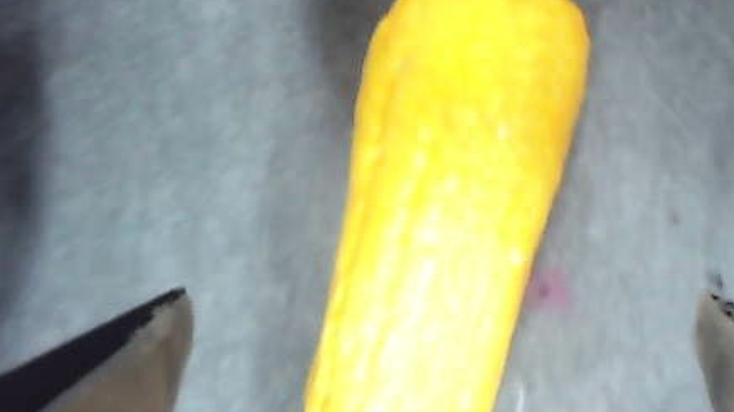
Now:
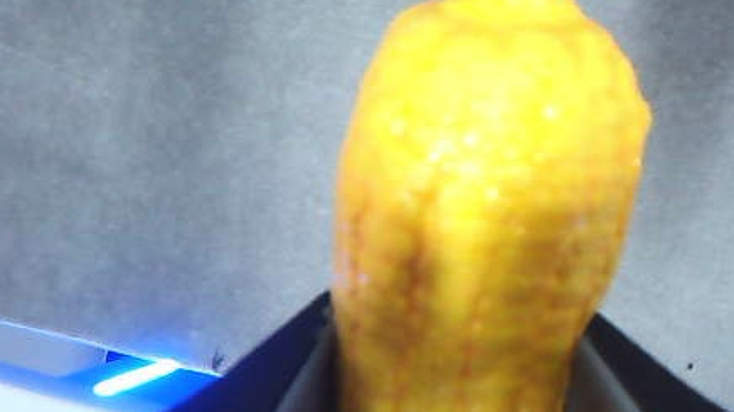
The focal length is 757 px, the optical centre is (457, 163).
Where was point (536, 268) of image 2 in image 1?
moved
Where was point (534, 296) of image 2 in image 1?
moved
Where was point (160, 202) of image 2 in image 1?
out of view
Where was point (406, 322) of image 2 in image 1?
moved
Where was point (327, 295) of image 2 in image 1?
on the gripper
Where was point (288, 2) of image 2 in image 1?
out of view
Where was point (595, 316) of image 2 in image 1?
on the gripper
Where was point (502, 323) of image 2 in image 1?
moved
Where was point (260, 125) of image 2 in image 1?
out of view
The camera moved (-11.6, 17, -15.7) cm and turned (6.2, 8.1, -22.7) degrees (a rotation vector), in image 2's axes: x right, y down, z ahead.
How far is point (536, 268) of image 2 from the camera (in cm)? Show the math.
In image 1: it moved, so can't triangulate
Estimated depth ≈ 9.8 cm
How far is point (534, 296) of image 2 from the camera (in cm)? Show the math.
In image 1: it moved, so can't triangulate
Estimated depth ≈ 10.0 cm
